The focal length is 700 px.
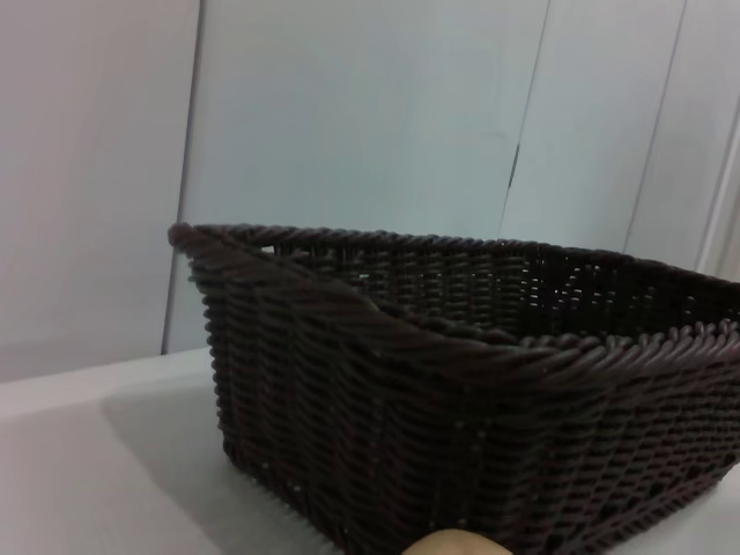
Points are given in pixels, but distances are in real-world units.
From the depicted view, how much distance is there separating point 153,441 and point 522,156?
44.8 cm

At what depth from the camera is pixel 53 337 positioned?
389 millimetres

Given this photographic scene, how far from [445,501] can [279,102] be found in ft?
0.948

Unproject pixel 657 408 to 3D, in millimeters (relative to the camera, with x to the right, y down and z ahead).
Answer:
(113, 49, 273)

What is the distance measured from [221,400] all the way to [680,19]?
2.448ft

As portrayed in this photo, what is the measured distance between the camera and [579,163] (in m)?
0.745

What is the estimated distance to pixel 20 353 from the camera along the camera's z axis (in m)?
0.378

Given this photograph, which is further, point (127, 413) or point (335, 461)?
point (127, 413)

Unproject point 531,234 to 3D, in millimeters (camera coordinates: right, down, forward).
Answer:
(172, -47, 718)

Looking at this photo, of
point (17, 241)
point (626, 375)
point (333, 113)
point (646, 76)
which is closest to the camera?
point (626, 375)

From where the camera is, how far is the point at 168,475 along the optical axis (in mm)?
320

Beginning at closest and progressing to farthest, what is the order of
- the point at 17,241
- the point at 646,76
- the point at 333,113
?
the point at 17,241 < the point at 333,113 < the point at 646,76

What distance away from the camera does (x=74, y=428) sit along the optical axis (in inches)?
13.61

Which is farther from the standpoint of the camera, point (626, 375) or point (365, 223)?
point (365, 223)

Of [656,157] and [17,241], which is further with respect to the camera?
[656,157]

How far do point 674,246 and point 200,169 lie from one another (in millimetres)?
805

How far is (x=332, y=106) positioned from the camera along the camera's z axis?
48.1 cm

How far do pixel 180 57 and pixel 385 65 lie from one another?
0.548ft

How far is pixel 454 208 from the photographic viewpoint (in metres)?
0.616

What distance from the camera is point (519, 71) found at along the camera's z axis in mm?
623

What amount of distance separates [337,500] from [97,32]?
0.253 metres

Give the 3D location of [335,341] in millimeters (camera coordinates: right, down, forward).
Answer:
(-10, 22, 256)

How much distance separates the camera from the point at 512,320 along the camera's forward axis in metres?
0.513
